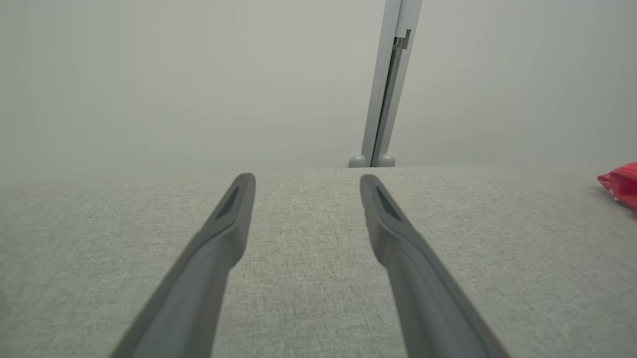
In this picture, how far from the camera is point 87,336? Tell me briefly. 0.128 m from the camera.
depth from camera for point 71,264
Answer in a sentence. It's about 0.165 m away.
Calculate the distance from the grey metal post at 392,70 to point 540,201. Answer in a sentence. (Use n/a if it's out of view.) My estimate is 0.385 m.
